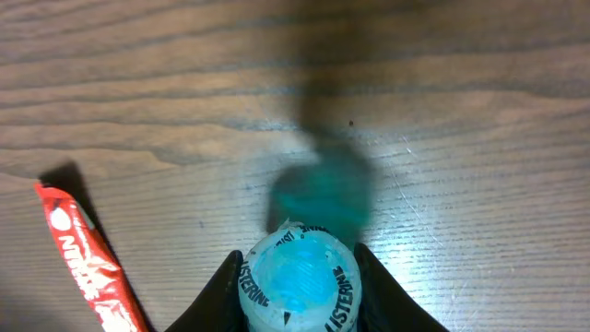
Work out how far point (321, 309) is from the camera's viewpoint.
Around 6.6 cm
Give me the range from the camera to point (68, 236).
Around 17.6 cm
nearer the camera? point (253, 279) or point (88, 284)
Point (253, 279)
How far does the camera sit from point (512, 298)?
Around 15.4 cm
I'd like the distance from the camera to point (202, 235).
Around 17.4 cm
